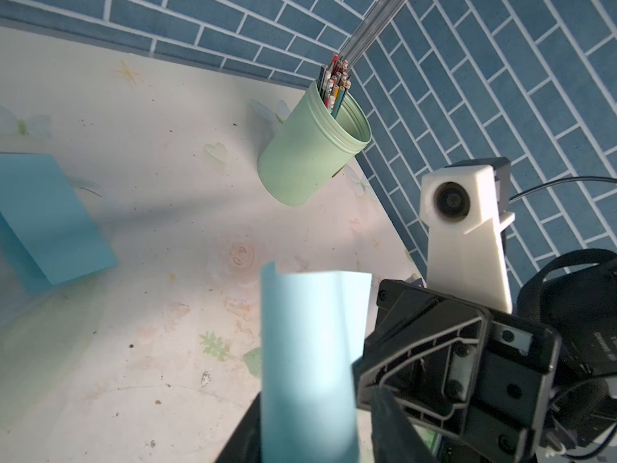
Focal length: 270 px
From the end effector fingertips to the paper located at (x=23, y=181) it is 12.7 inches.
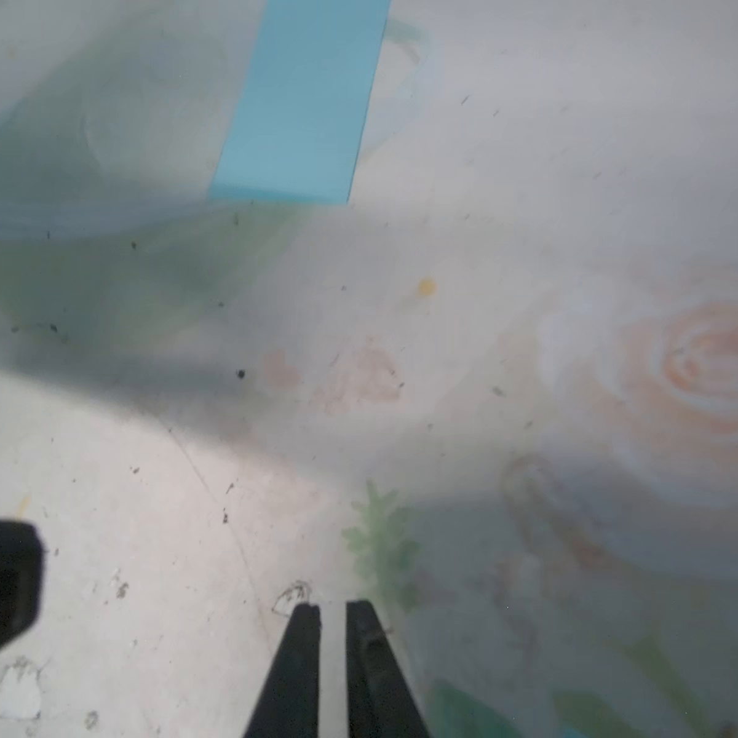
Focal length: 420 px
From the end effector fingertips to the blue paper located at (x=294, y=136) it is 7.0 inches.
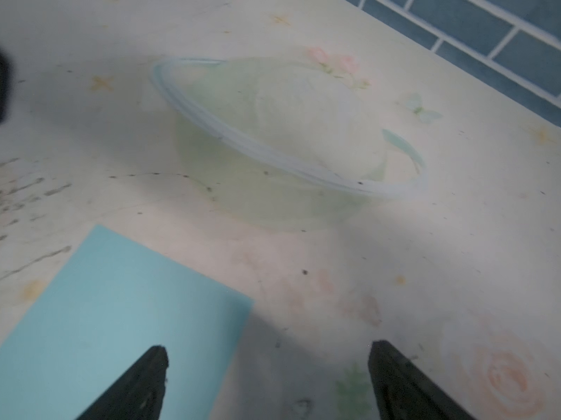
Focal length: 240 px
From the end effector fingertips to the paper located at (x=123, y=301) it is 4.0 inches.
